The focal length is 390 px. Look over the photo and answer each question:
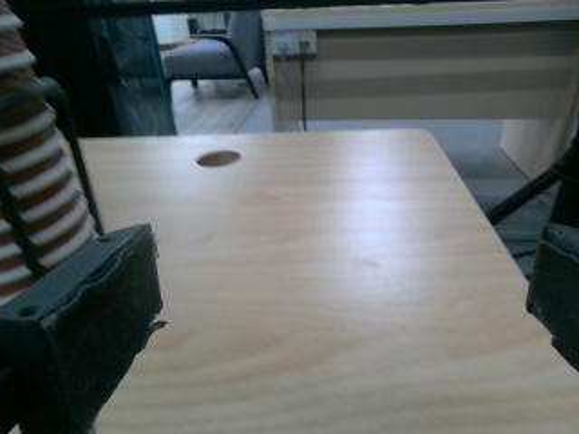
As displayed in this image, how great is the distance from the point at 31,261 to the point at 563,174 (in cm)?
150.1

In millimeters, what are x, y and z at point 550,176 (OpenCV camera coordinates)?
(898, -140, 1296)

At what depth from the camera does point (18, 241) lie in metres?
0.201

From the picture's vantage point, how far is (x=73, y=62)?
136.9 cm

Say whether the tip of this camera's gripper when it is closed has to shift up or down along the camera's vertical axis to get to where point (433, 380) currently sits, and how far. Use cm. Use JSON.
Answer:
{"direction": "down", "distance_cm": 7.1}

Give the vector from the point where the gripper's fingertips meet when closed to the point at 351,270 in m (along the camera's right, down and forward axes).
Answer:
(0.026, 0.029, 0.146)

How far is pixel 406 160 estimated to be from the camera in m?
0.412

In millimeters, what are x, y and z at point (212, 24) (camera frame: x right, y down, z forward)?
(-793, -2002, 4109)

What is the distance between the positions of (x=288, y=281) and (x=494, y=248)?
145 mm

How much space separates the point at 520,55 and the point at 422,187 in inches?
55.76

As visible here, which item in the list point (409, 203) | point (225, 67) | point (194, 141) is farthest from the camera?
point (225, 67)

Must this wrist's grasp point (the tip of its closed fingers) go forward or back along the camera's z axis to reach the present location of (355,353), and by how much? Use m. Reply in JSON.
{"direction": "forward", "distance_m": 0.088}

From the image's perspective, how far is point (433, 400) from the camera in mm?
173

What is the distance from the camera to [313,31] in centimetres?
147.2

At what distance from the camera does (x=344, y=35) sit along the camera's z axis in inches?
57.65

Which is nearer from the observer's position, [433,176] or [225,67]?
[433,176]

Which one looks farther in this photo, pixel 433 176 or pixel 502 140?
pixel 502 140

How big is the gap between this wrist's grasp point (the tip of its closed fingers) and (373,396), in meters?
0.103

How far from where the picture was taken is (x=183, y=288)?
0.256 m

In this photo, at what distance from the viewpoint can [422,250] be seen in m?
0.271

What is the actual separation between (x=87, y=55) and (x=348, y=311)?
1.487m

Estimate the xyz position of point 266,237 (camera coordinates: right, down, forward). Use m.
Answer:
(-0.017, 0.016, 0.300)

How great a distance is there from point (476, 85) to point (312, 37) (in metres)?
0.664

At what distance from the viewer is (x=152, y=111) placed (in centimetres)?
217.6

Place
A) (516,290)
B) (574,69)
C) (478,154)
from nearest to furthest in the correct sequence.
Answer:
1. (516,290)
2. (574,69)
3. (478,154)

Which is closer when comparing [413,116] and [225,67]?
[413,116]

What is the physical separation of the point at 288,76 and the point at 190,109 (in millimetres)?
1893
